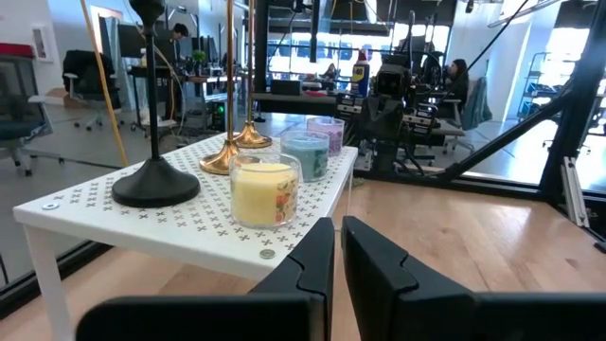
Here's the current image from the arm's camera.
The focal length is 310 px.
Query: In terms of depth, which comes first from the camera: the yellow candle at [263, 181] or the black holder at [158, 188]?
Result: yellow candle
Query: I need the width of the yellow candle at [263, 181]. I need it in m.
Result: 0.045
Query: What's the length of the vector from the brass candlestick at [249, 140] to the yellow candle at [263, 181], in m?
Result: 0.229
